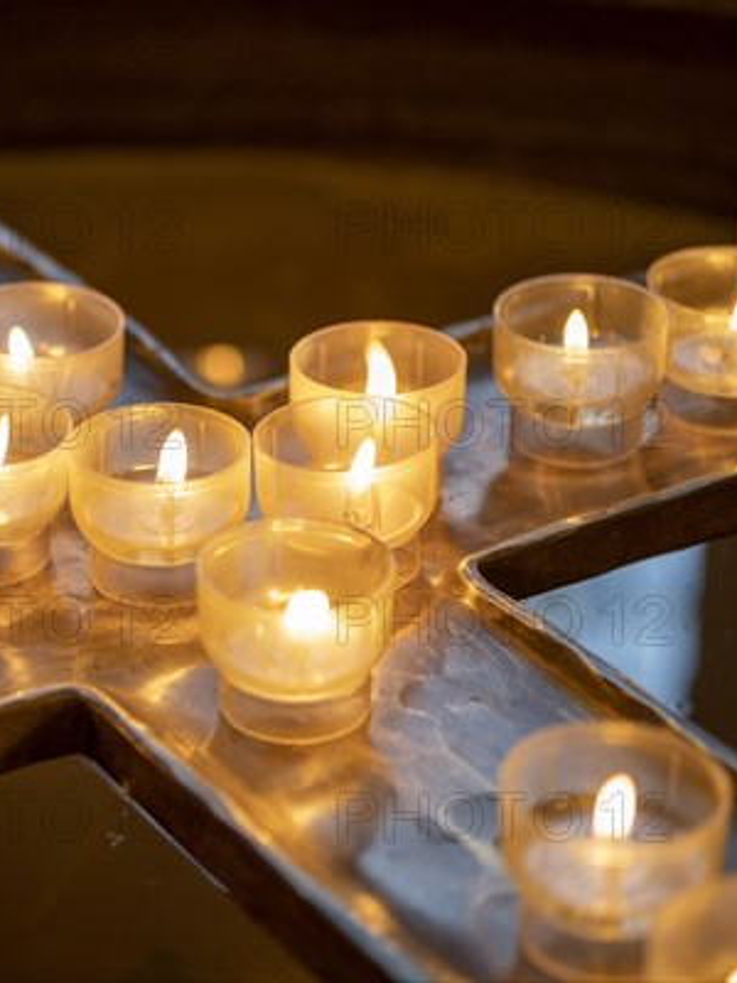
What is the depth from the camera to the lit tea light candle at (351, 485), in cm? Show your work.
Edges: (255, 491), (439, 491)
True size across the line of sight ≈ 5.4 cm
Apparent size = 439 − 255 = 184 px
Focal length ≈ 4110 px
Depth = focal length × true size ÷ apparent size = 4110 × 5.4 ÷ 184 = 120.6 cm
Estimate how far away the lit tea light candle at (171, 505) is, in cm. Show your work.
Edges: (159, 402), (159, 606)
True size across the line of sight ≈ 5.9 cm
Apparent size = 606 − 402 = 204 px
Depth = focal length × true size ÷ apparent size = 4110 × 5.9 ÷ 204 = 118.9 cm
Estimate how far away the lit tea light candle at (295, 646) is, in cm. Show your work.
Edges: (295, 519), (295, 744)
True size across the line of sight ≈ 6.2 cm
Apparent size = 744 − 519 = 225 px
Depth = focal length × true size ÷ apparent size = 4110 × 6.2 ÷ 225 = 113.3 cm
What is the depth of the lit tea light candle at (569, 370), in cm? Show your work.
Edges: (580, 273), (580, 467)
True size across the line of sight ≈ 6.0 cm
Apparent size = 467 − 273 = 194 px
Depth = focal length × true size ÷ apparent size = 4110 × 6.0 ÷ 194 = 127.1 cm
